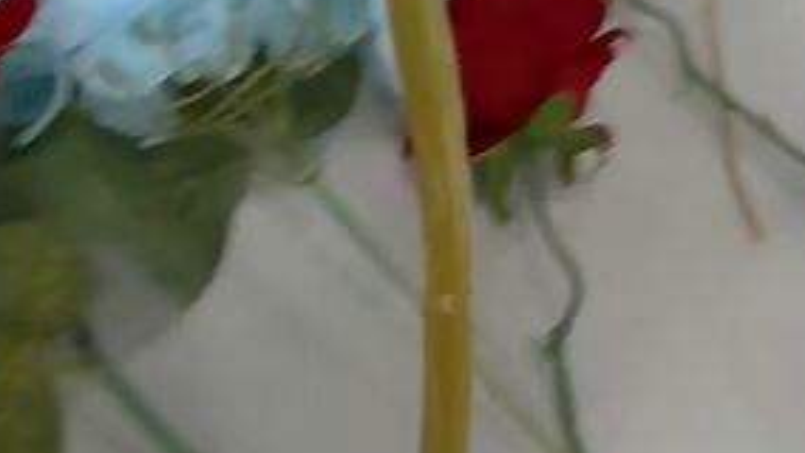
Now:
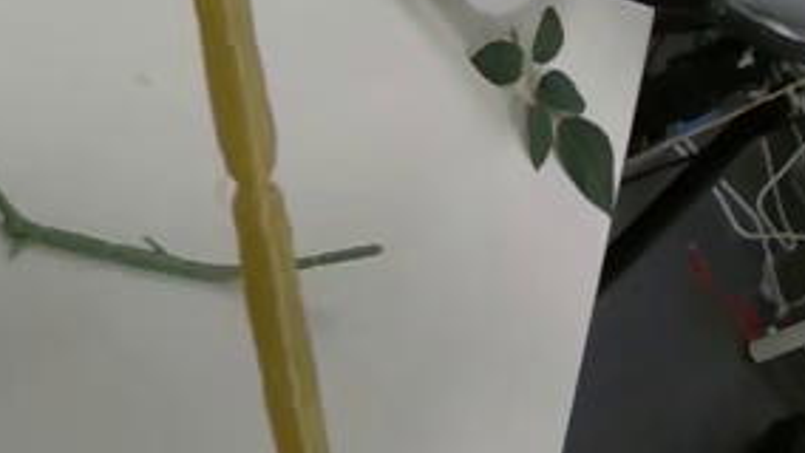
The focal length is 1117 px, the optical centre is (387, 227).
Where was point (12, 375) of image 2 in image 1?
[677, 157]
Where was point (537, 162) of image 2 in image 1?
out of view
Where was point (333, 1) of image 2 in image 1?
out of view
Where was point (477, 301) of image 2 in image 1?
out of view
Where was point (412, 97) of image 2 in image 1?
out of view
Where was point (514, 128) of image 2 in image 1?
out of view
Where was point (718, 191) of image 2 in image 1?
out of view
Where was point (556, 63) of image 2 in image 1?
out of view
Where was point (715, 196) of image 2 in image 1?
out of view
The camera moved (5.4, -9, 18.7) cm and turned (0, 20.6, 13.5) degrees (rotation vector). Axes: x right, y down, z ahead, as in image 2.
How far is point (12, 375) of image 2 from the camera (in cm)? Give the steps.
In image 1: (677, 157)
Lens distortion: small
Without the rotation = (677, 157) rotated by (0, -20.6, -13.5) degrees = (249, 141)
Disparity in x = 249 - 12 = 237 px
Pixels from centre = 249 - 387 = -138 px
Depth = (focal length * move right - pixels from centre * move ahead) / disparity = (1117 * 5.4 - (-138) * 18.7) / 237 = (6031.8 - (-2580.6)) / 237 = 8612.4 / 237 = 36.3 cm
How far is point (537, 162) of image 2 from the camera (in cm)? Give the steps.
In image 1: out of view, so can't triangulate
Estimated depth: about 71.0 cm
